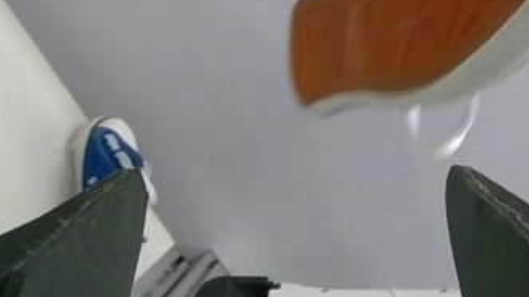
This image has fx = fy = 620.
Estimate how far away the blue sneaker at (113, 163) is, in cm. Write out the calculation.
Physical size ≈ 7.2 cm
Opposite edges: (76, 170), (141, 158)
Size in pixels = sqrt((141 - 76)^2 + (170 - 158)^2) = 66 px
Depth = focal length * physical size / size in pixels = 620 * 7.2 / 66 = 67.6 cm
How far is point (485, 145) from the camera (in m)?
0.765
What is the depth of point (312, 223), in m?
0.812
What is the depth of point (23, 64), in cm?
72.1
